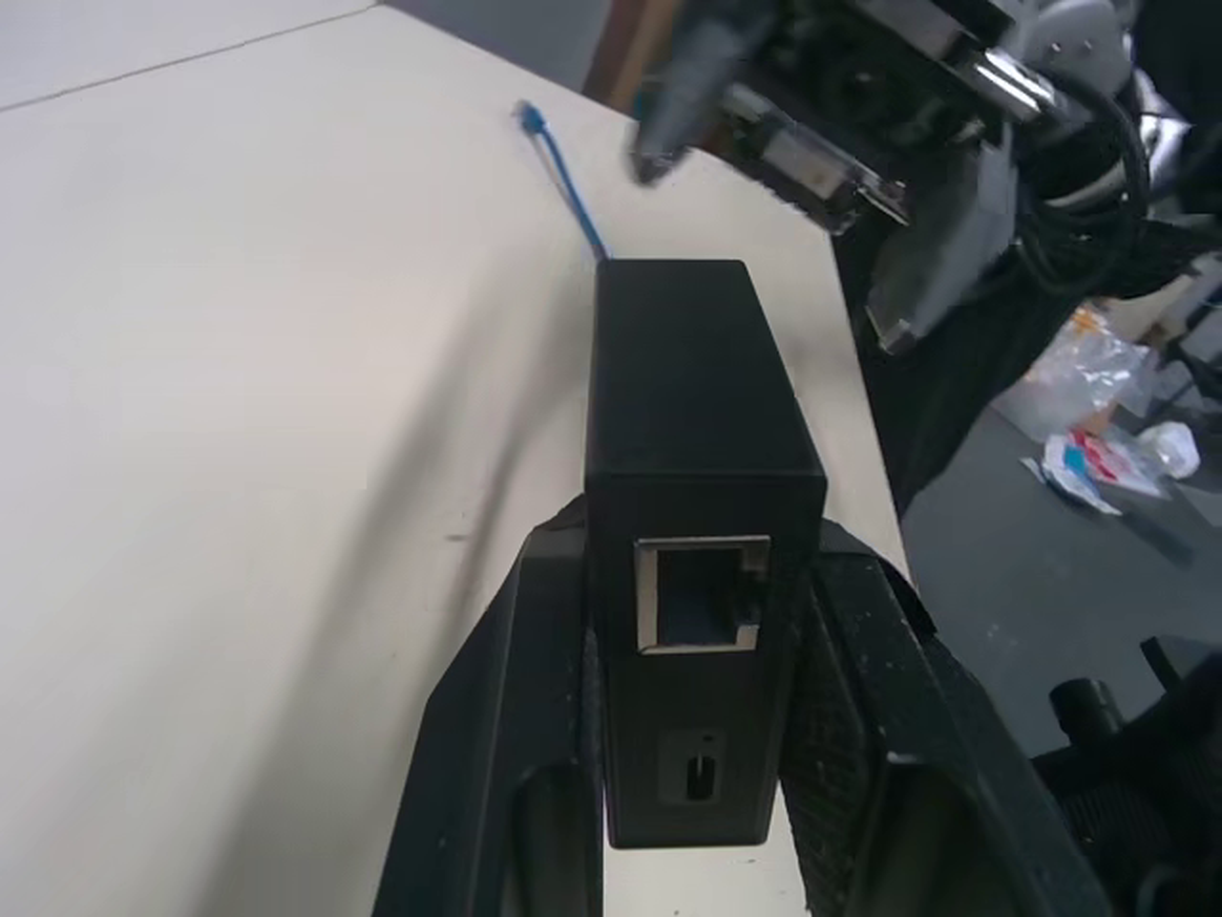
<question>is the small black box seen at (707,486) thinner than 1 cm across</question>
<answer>Nope</answer>
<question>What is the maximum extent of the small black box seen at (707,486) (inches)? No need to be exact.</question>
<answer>3 in</answer>
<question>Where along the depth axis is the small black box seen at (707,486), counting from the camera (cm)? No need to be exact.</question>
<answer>7 cm</answer>
